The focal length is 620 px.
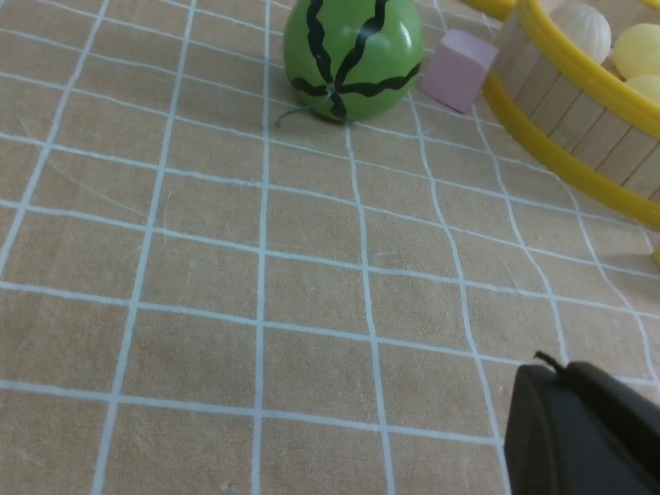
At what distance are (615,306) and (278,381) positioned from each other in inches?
7.60

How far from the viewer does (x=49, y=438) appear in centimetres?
18.2

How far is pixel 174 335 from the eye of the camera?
0.221 m

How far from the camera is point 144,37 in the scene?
344mm

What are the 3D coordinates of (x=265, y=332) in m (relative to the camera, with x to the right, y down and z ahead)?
(-0.025, 0.032, 0.235)

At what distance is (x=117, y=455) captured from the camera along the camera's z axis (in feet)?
0.611

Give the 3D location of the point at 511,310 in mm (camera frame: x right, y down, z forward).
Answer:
(85, 30, 294)

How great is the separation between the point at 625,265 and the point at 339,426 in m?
0.219

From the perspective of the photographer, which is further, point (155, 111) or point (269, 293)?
point (155, 111)

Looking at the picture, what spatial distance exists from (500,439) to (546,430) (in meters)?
0.156

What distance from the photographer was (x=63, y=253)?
22.9cm

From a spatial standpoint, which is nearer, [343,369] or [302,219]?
[343,369]

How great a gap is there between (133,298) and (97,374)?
0.111 ft

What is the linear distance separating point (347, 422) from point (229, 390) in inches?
1.72

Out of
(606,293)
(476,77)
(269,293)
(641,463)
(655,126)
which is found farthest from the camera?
(476,77)

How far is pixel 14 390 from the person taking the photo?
188 mm

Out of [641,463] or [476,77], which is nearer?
[641,463]

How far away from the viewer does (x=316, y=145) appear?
13.03 inches

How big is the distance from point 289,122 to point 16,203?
15.0 cm

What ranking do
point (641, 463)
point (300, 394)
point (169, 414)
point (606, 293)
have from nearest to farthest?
point (641, 463)
point (169, 414)
point (300, 394)
point (606, 293)

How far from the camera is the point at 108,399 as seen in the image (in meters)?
0.196

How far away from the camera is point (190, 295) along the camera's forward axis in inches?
9.28

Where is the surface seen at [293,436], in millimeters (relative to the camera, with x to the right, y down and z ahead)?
(-13, 64, 210)
